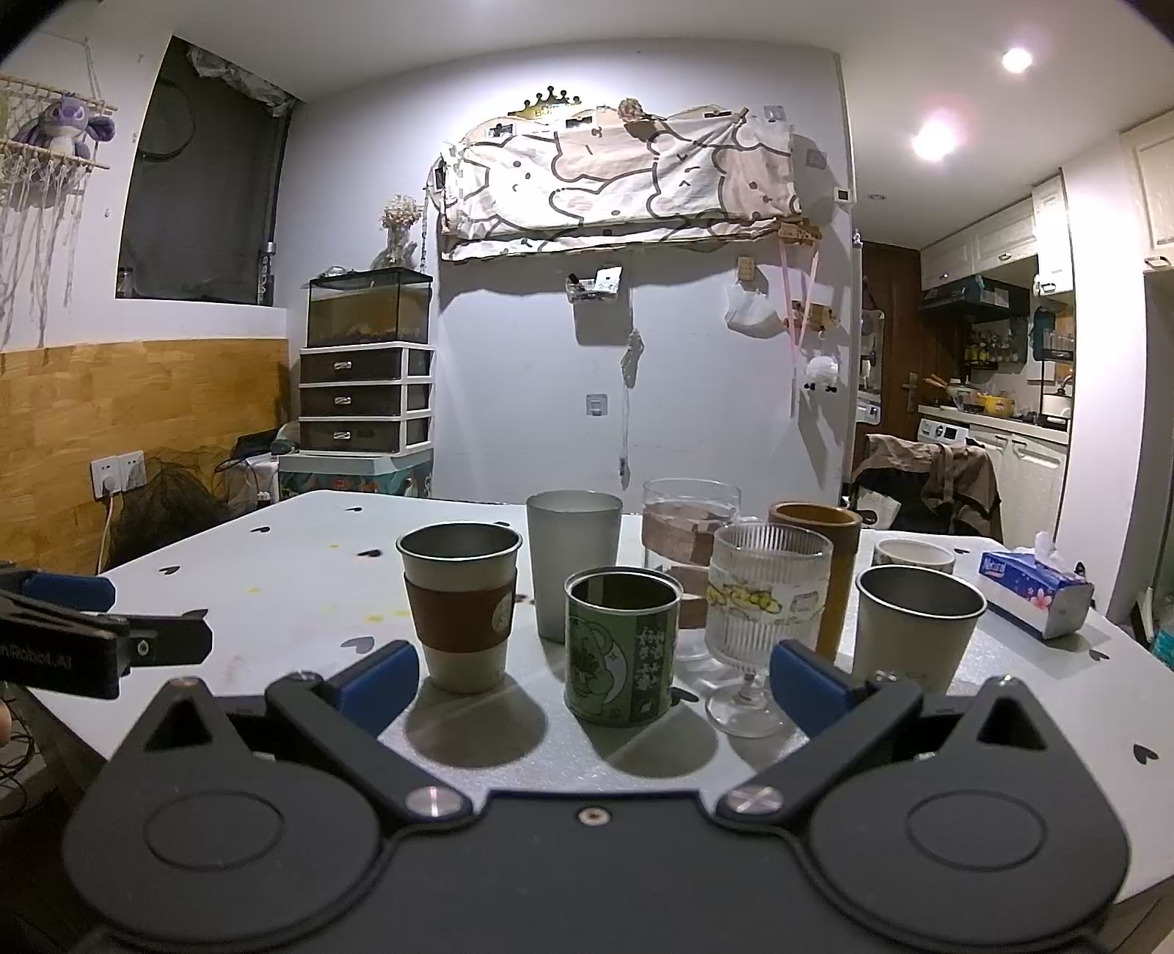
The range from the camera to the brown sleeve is 0.32 metres.
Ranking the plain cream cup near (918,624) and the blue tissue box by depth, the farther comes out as the blue tissue box.
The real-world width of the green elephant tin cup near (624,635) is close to 0.07 metres.
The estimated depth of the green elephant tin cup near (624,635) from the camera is 0.30 metres.
